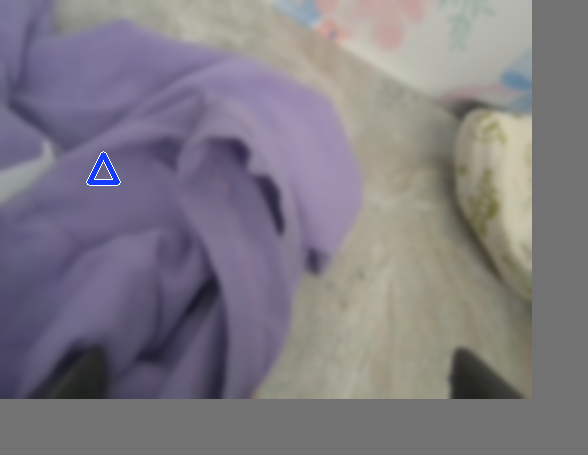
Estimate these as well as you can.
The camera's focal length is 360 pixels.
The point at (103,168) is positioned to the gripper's left.
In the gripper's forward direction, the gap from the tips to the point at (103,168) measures 6.6 centimeters.
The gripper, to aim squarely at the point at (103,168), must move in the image up.
